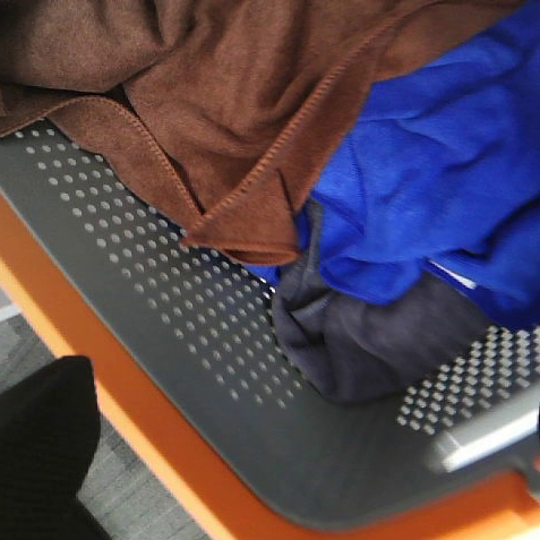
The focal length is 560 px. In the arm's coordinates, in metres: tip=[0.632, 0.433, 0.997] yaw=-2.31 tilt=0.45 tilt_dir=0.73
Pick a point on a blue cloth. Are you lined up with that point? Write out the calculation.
Blue cloth: pixel (469, 170)
Going straight down, the gripper lands at: (470, 210)
Gap right in the image ~ -0.003 m
Gap up in the image ~ 0.019 m
Image right, in the arm's axes = (cos(yaw), sin(yaw)) = (cos(-2.31), sin(-2.31)) = (-0.674, -0.739)
Image up, in the arm's axes = (-sin(yaw), cos(yaw)) = (0.739, -0.674)
Move = gap right * image right + gap up * image up = -0.003 * (-0.674, -0.739) + 0.019 * (0.739, -0.674) = (0.016, -0.011) m
New position = tip + move = (0.632, 0.433) + (0.016, -0.011) = (0.648, 0.422) m
Length of the move = sqrt(0.016**2 + (-0.011)**2) = 0.019 m
Lined up (within 0.02 m)? 0.019 < 0.02, so yes
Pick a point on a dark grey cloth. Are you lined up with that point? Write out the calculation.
Dark grey cloth: pixel (367, 341)
Going straight down, the gripper lands at: (470, 210)
Gap right in the image ~ -0.049 m
Gap up in the image ~ -0.083 m
Image right, in the arm's axes = (cos(yaw), sin(yaw)) = (cos(-2.31), sin(-2.31)) = (-0.674, -0.739)
Image up, in the arm's axes = (-sin(yaw), cos(yaw)) = (0.739, -0.674)
Move = gap right * image right + gap up * image up = -0.049 * (-0.674, -0.739) + (-0.083) * (0.739, -0.674) = (-0.028, 0.092) m
New position = tip + move = (0.632, 0.433) + (-0.028, 0.092) = (0.604, 0.525) m
Length of the move = sqrt((-0.028)**2 + 0.092**2) = 0.096 m
Lined up (within 0.02 m)? 0.096 >= 0.02, so no
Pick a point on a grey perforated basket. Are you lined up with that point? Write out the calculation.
Grey perforated basket: pixel (164, 294)
Going straight down, the gripper lands at: (470, 210)
Gap right in the image ~ -0.144 m
Gap up in the image ~ -0.050 m
Image right, in the arm's axes = (cos(yaw), sin(yaw)) = (cos(-2.31), sin(-2.31)) = (-0.674, -0.739)
Image up, in the arm's axes = (-sin(yaw), cos(yaw)) = (0.739, -0.674)
Move = gap right * image right + gap up * image up = -0.144 * (-0.674, -0.739) + (-0.050) * (0.739, -0.674) = (0.060, 0.140) m
New position = tip + move = (0.632, 0.433) + (0.060, 0.140) = (0.692, 0.573) m
Length of the move = sqrt(0.060**2 + 0.140**2) = 0.152 m
Lined up (within 0.02 m)? 0.152 >= 0.02, so no
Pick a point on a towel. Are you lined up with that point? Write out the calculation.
Towel: pixel (221, 92)
Going straight down, the gripper lands at: (470, 210)
Gap right in the image ~ -0.135 m
Gap up in the image ~ 0.052 m
Image right, in the arm's axes = (cos(yaw), sin(yaw)) = (cos(-2.31), sin(-2.31)) = (-0.674, -0.739)
Image up, in the arm's axes = (-sin(yaw), cos(yaw)) = (0.739, -0.674)
Move = gap right * image right + gap up * image up = -0.135 * (-0.674, -0.739) + 0.052 * (0.739, -0.674) = (0.129, 0.065) m
New position = tip + move = (0.632, 0.433) + (0.129, 0.065) = (0.761, 0.498) m
Length of the move = sqrt(0.129**2 + 0.065**2) = 0.144 m
Lined up (within 0.02 m)? 0.144 >= 0.02, so no
